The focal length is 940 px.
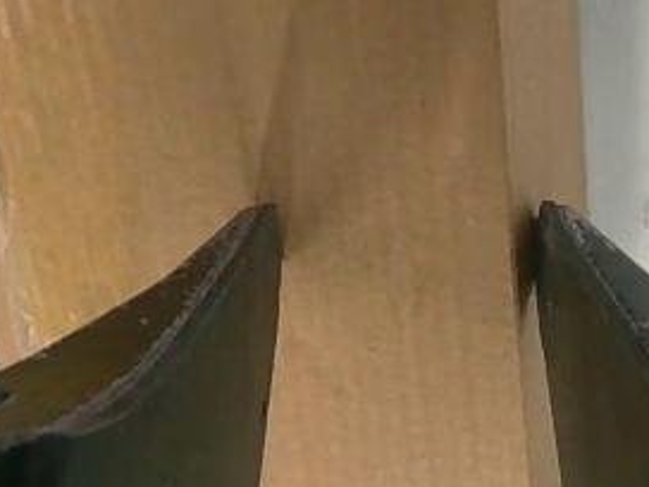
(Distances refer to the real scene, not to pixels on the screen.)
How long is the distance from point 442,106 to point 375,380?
51 mm

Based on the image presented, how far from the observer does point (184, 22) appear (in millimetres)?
148

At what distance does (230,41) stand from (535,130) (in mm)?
52

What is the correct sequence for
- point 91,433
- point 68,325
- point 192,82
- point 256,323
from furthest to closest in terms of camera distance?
point 68,325 > point 192,82 > point 256,323 > point 91,433

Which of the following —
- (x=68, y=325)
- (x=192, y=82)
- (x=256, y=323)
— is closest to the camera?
(x=256, y=323)

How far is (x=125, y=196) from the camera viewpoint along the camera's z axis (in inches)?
6.58

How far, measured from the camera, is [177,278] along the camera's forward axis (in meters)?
0.113

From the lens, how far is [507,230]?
143 millimetres

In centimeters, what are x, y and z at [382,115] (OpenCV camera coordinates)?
(0.9, -2.0, 14.2)

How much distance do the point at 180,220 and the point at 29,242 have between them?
33mm

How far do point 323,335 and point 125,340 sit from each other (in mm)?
71

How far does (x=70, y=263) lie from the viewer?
0.178 meters

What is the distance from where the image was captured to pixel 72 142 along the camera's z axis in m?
0.166

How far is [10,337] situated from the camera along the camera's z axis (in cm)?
24.2

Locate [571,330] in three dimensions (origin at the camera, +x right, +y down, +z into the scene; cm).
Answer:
(3.0, 1.0, 11.4)

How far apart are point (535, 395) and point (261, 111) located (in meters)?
0.066

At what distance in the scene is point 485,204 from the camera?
0.142 metres

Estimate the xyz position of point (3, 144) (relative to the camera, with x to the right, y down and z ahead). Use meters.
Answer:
(-0.058, -0.019, 0.172)

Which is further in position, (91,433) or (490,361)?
(490,361)

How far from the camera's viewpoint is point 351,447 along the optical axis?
17.1cm

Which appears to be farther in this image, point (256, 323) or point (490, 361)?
point (490, 361)

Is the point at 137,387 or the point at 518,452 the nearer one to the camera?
the point at 137,387

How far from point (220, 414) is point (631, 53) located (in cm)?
10.7
